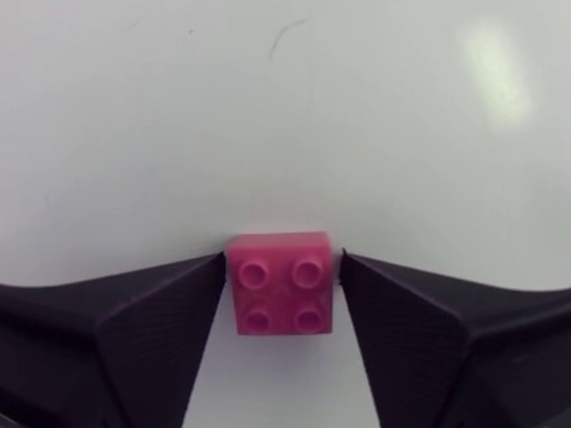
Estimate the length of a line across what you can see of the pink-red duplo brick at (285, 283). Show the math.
Actual span ≈ 3.0 cm
Endpoints: (231, 286), (332, 282)
Span in the image = √((332 − 231)² + (286 − 282)²) = 101 px
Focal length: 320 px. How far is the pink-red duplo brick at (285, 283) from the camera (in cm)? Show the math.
Depth = focal length × actual span / span in the image = 320 × 3.0 / 101 = 9.5 cm
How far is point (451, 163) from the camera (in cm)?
11.1
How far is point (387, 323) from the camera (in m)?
0.069
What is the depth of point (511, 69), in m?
0.108
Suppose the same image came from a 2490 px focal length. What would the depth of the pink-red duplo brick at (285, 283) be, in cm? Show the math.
Depth = focal length × actual span / span in the image = 2490 × 3.0 / 101 = 74.0 cm
